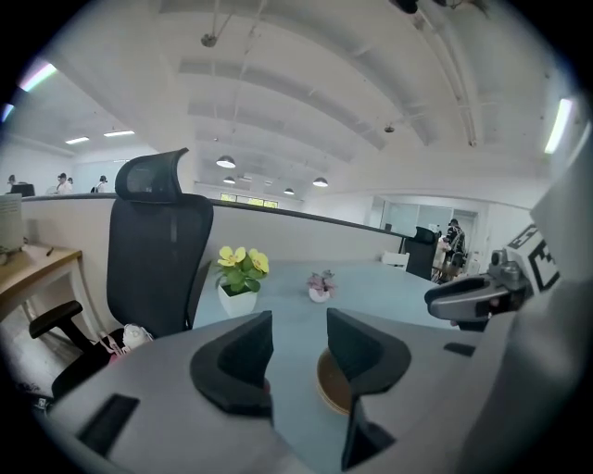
Q1. What distance is the point at [343, 126] from the camera at?
(1) 184 cm
(2) 290 cm
A1. 2

Q2. What distance is the point at [391, 282] from the camera at?
(1) 132 cm
(2) 61 cm
A2. 2

Q3. What distance is the point at [334, 141] from the camera at?
(1) 490 cm
(2) 345 cm
A3. 2

Q4. What distance is the point at [398, 143] from the camera at?
(1) 562 cm
(2) 282 cm
A4. 2

